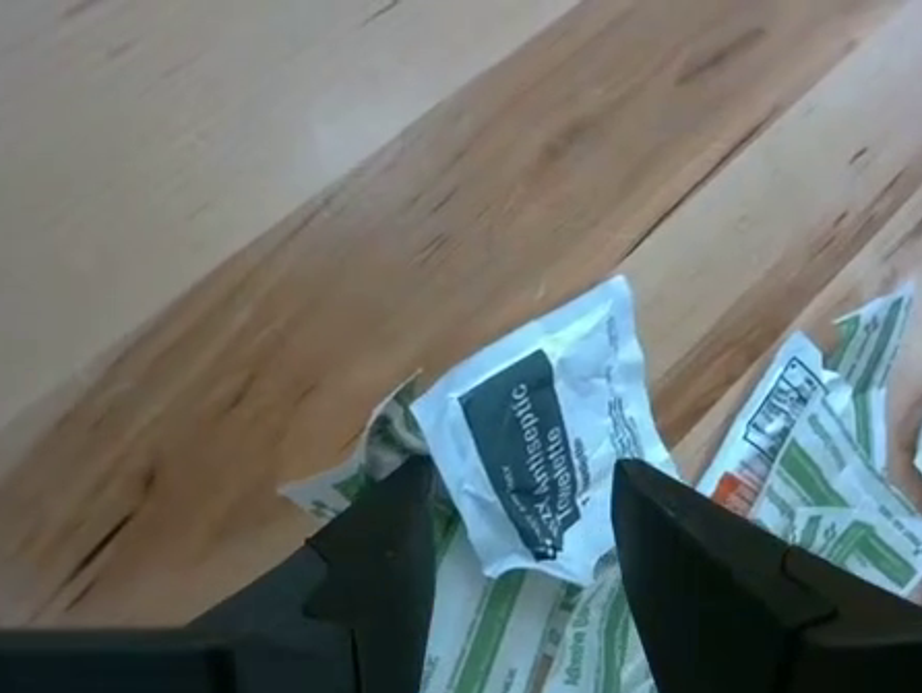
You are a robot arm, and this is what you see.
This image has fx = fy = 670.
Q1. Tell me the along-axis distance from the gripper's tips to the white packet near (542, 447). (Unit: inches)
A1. about 0.6 inches

